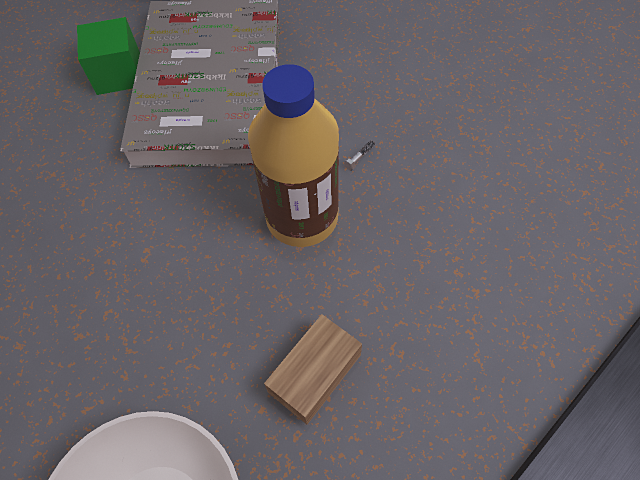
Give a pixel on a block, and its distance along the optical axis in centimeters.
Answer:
[313,368], 37.0 centimeters

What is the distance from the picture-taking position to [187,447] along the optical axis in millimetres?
358

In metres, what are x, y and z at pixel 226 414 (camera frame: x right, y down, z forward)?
(-0.064, 0.119, 0.384)

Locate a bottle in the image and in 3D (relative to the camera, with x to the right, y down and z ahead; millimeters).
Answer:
(296, 158), at (-15, -50, 348)

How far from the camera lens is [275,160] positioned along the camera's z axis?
1.150 ft

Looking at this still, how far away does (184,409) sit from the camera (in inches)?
15.20

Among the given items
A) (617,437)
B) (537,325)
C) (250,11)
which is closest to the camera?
(617,437)

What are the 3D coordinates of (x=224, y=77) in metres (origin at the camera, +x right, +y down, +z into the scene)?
(-0.085, -0.144, 0.499)

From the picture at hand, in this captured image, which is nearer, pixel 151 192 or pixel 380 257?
pixel 380 257

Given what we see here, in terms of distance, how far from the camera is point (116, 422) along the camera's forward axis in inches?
13.54

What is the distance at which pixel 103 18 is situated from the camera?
574 millimetres

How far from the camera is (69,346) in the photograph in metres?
0.410

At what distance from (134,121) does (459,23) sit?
1.074 feet

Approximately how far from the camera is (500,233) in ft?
1.459

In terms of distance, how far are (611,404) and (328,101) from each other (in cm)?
33.1

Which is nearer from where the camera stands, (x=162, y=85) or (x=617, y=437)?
(x=617, y=437)

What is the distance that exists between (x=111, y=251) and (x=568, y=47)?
17.99 inches

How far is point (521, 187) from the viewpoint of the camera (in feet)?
1.524

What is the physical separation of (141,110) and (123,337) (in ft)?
0.644
